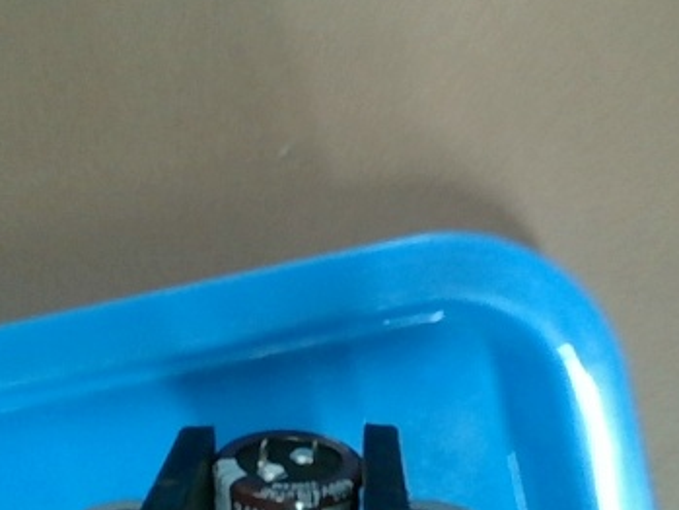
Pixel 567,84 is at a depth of 176 millimetres.
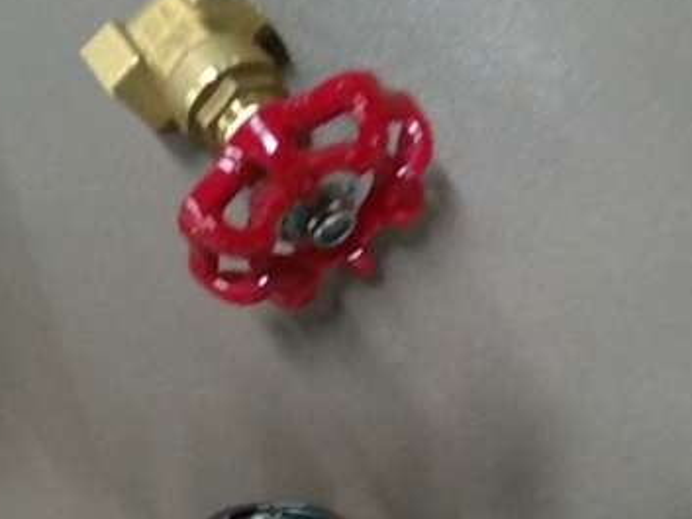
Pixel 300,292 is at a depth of 146 millimetres.
